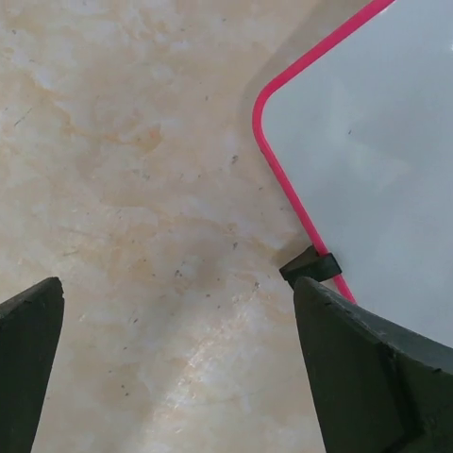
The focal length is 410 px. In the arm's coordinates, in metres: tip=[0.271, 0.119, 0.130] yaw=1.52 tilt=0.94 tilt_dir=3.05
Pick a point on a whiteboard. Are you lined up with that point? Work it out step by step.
Whiteboard: at (421, 123)
Spot straight below the gripper: (171, 272)
Offset right in the picture ≈ 0.113 m
Offset up in the picture ≈ 0.073 m
Picture right, in the arm's axes = (cos(yaw), sin(yaw)) = (cos(1.52), sin(1.52)) = (0.051, 0.999)
Picture up, in the arm's axes = (-sin(yaw), cos(yaw)) = (-0.999, 0.051)
Move = offset right · picture right + offset up · picture up = 0.113 · (0.051, 0.999) + 0.073 · (-0.999, 0.051) = (-0.067, 0.117) m
Target = tip + move = (0.271, 0.119) + (-0.067, 0.117) = (0.204, 0.236) m
Length of the move = √((-0.067)² + 0.117²) = 0.135 m
Lined up (within 0.02 m)? 0.135 ≥ 0.02, so no
